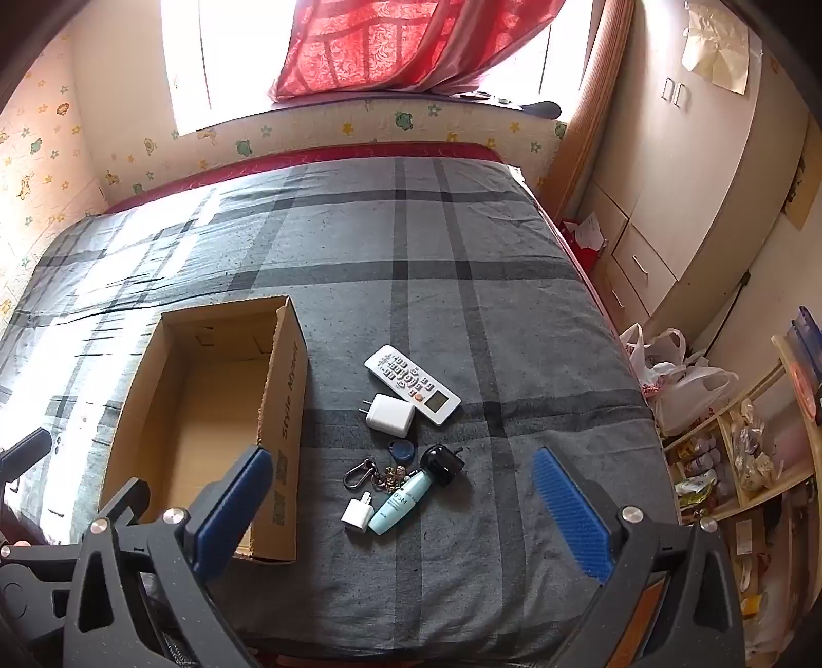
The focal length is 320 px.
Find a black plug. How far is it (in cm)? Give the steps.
Location: (441, 464)
Edge pixels: (426, 449), (455, 475)
Size in pixels = sqrt((455 - 426)^2 + (475 - 449)^2) = 39 px
Physical size: about 4.3 cm
Distance from the camera = focal length * physical size / size in pixels = 320 * 4.3 / 39 = 35.3 cm
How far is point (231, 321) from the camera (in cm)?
38.3
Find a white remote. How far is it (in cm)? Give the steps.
Location: (412, 383)
Edge pixels: (374, 353), (451, 413)
Size in pixels = sqrt((451 - 374)^2 + (413 - 353)^2) = 98 px
Physical size: about 13.3 cm
Distance from the camera = focal length * physical size / size in pixels = 320 * 13.3 / 98 = 43.4 cm
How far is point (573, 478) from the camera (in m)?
0.09
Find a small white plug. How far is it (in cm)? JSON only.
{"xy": [358, 513], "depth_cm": 30.6}
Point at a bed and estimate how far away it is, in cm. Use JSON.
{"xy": [462, 308], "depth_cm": 50.5}
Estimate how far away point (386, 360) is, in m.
0.43
